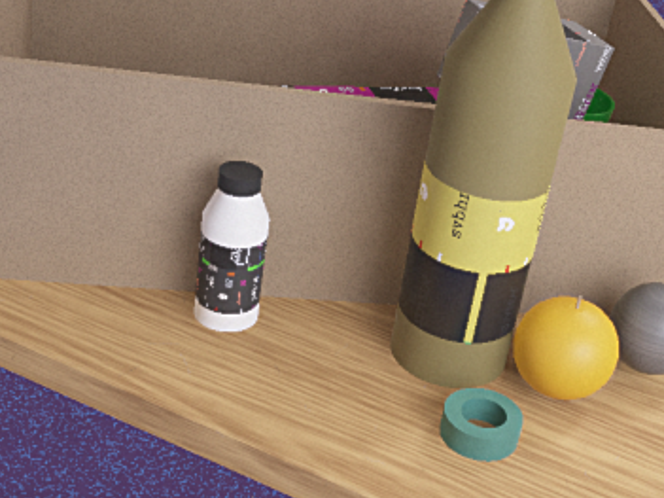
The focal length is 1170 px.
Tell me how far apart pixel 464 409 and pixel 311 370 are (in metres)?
0.114

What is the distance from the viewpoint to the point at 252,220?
32.53 inches

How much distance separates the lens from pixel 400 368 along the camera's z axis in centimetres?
85.3

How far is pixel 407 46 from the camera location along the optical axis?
1.229 m

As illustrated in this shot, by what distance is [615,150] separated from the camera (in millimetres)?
863

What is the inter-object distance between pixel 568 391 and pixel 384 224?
0.615 ft

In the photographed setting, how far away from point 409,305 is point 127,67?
0.523 meters

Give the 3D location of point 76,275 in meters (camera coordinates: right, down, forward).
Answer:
(-0.185, 0.019, 0.891)

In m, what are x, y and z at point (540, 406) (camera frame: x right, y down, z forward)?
(0.150, 0.114, 0.834)

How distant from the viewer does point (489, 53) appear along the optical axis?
0.725 m

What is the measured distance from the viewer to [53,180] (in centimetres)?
85.0

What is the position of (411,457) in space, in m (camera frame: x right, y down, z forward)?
(0.052, 0.137, 0.770)

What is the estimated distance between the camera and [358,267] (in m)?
0.904

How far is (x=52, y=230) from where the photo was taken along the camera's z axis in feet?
2.855

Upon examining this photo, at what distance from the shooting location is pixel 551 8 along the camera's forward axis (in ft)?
2.377
